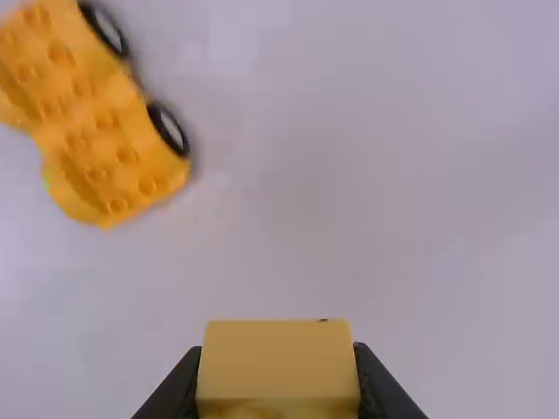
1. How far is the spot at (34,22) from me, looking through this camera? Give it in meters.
0.163 m
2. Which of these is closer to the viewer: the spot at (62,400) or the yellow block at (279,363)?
The yellow block at (279,363)
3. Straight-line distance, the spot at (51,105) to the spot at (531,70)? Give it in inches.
8.7 in
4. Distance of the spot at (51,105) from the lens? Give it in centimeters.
16.9 cm
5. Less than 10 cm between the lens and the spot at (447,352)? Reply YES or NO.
NO
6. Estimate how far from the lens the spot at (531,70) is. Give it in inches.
7.4 in
